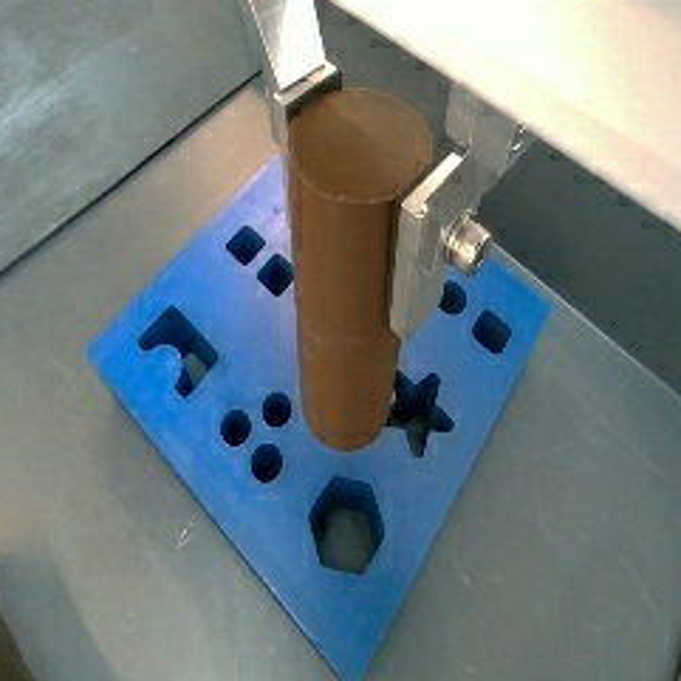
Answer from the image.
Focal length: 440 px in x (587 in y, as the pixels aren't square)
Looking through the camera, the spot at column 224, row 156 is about 17.1 in away.
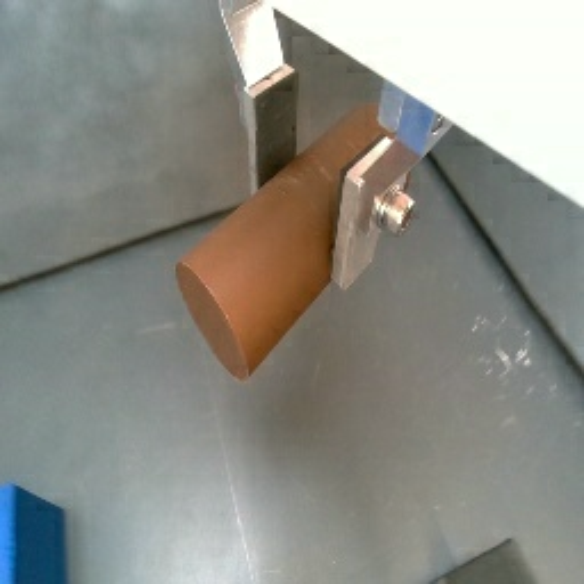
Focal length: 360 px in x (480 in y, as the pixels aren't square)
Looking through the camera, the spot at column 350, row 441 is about 9.3 in away.
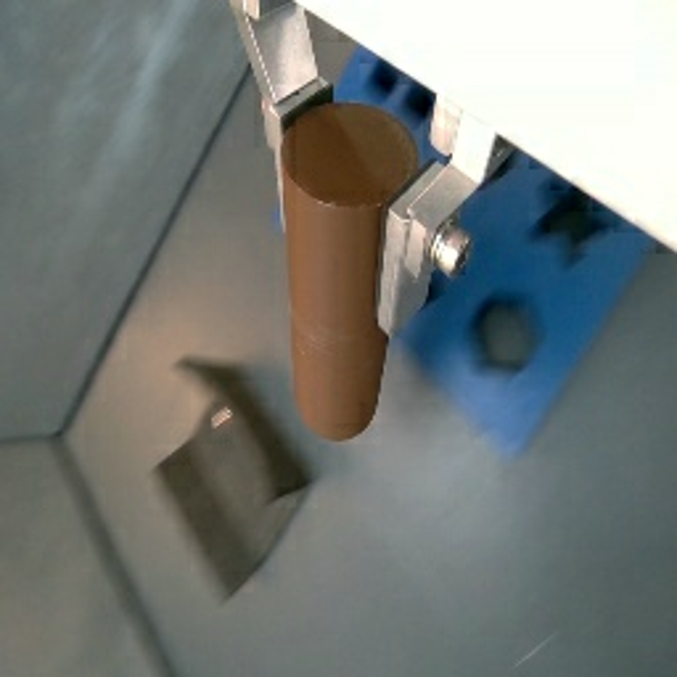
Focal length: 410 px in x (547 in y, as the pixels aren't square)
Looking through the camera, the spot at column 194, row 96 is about 16.7 in away.
